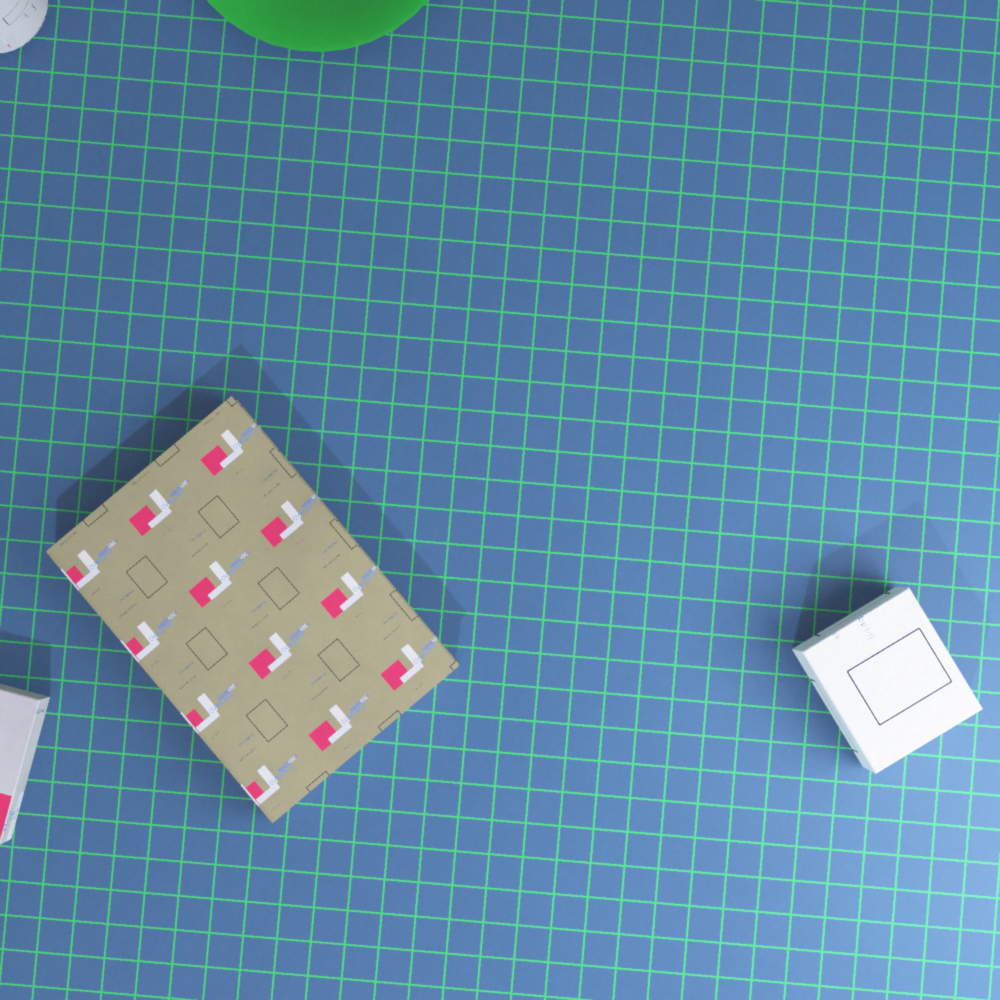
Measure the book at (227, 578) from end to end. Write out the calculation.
Actual span: about 20.4 cm
Edge pixels: (139, 473), (366, 743)
Apparent span = sqrt((366 - 139)^2 + (743 - 473)^2) = 353 px
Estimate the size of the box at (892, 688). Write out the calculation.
Actual span: about 8.4 cm
Edge pixels: (848, 615), (925, 742)
Apparent span = sqrt((925 - 848)^2 + (742 - 615)^2) = 149 px
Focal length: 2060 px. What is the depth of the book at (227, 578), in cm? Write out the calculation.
Distance = focal length * actual span / apparent span = 2060 * 20.4 / 353 = 119.0 cm
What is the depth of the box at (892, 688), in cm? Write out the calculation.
Distance = focal length * actual span / apparent span = 2060 * 8.4 / 149 = 116.1 cm
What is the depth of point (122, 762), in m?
1.21
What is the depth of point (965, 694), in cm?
116.9
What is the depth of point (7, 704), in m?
1.18
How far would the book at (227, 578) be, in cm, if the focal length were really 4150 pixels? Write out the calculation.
Distance = focal length * actual span / apparent span = 4150 * 20.4 / 353 = 239.8 cm
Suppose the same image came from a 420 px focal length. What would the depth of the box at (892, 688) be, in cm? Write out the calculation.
Distance = focal length * actual span / apparent span = 420 * 8.4 / 149 = 23.7 cm
